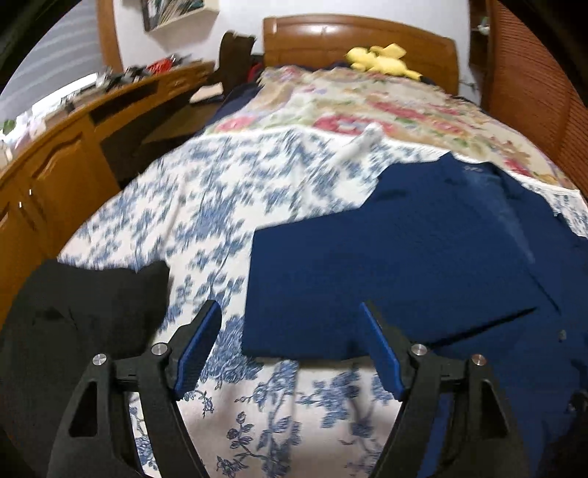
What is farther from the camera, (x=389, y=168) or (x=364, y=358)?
(x=389, y=168)

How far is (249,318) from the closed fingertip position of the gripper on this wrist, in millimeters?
39

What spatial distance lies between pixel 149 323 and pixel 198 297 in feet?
0.15

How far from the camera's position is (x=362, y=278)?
16.8 centimetres

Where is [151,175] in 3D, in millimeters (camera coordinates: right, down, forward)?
(-248, -131, 339)

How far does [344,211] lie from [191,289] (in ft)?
0.54

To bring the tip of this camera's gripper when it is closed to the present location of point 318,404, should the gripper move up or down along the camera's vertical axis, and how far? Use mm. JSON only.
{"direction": "down", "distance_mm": 63}

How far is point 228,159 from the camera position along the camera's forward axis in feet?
1.10

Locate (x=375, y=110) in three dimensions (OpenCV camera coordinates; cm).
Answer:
(25.9, -40.9, 54.9)

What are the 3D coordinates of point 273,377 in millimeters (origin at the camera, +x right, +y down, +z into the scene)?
(-10, 80, 124)

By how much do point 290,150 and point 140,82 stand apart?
3.004 ft

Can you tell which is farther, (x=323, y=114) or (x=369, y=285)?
(x=323, y=114)

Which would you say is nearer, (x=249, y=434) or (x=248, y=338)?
(x=249, y=434)

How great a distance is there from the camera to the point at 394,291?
16.0cm

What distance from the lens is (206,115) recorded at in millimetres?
815

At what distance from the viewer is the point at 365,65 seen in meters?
0.95

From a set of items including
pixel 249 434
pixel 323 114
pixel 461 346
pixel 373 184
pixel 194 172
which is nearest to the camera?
pixel 249 434

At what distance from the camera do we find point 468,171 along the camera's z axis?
282 millimetres

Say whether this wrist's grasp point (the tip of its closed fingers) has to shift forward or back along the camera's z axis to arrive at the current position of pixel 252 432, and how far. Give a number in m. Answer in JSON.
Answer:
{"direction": "back", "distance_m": 0.028}

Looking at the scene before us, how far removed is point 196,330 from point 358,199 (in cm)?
21.9

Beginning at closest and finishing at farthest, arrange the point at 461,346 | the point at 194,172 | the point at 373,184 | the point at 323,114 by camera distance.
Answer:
the point at 461,346, the point at 373,184, the point at 194,172, the point at 323,114

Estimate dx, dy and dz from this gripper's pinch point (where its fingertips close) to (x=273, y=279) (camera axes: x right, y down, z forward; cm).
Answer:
(-1.2, -1.0, 4.2)

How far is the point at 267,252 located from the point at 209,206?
0.11 m

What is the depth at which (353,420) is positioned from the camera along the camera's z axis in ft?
0.35

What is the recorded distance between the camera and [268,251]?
0.19 m

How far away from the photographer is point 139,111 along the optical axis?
676mm

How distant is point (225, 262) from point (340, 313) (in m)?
0.11
